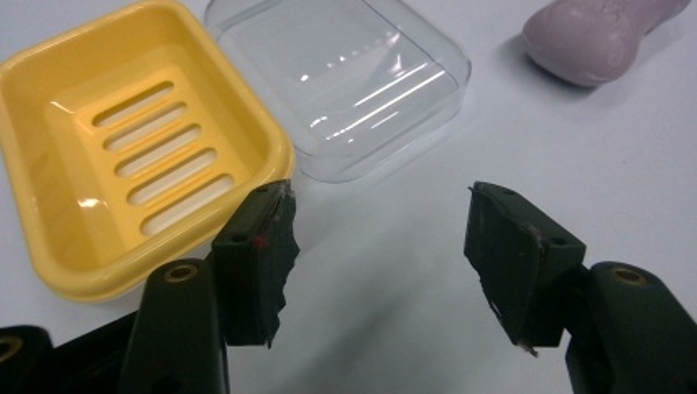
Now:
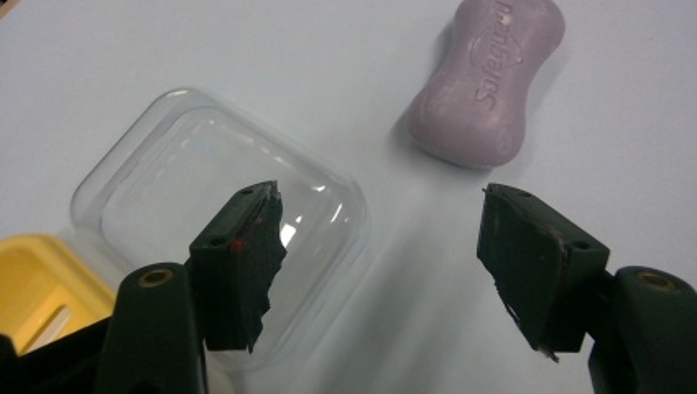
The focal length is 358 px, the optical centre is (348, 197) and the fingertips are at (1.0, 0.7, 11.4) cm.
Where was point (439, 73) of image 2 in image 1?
out of view
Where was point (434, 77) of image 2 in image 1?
out of view
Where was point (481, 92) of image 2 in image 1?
[608, 8]
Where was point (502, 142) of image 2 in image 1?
[615, 53]
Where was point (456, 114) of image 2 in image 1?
[579, 19]
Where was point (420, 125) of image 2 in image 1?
[540, 24]
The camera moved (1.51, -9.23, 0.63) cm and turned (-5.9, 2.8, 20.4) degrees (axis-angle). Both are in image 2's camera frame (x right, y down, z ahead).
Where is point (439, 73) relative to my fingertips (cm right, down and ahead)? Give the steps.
Same point in image 1: out of view, so can't triangulate
Depth by eye ≈ 15.7 cm
Right of the camera = (x - centre x) * depth / focal length = (439 - 348) * 15.7 / 358 = 4.0 cm
Down from the camera = (y - centre y) * depth / focal length = (73 - 197) * 15.7 / 358 = -5.4 cm
From the fingertips = (right, down, depth) - fingertips = (4.0, -5.4, 15.7) - (1.0, 0.7, 11.4) = (3.0, -6.1, 4.3) cm
Is that point where the fingertips would close? no
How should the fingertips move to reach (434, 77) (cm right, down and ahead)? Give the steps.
Same point in image 1: out of view, so can't triangulate
Depth by eye ≈ 15.8 cm
Right of the camera = (x - centre x) * depth / focal length = (434 - 348) * 15.8 / 358 = 3.8 cm
Down from the camera = (y - centre y) * depth / focal length = (77 - 197) * 15.8 / 358 = -5.3 cm
From the fingertips = (right, down, depth) - fingertips = (3.8, -5.3, 15.8) - (1.0, 0.7, 11.4) = (2.8, -6.0, 4.4) cm
Is that point where the fingertips would close? no
